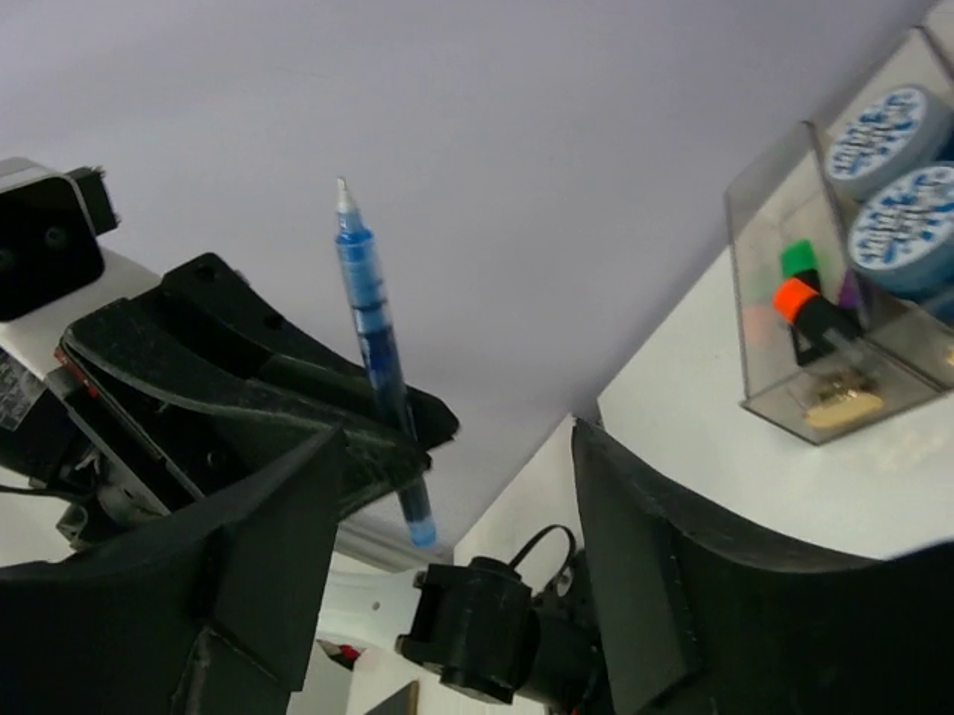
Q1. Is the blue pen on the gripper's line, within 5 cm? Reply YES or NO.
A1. YES

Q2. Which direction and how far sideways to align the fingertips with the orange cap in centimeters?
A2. Right 22.0 cm

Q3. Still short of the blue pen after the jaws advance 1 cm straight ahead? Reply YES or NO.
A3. YES

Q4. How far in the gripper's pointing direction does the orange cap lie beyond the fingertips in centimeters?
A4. Around 20.9 cm

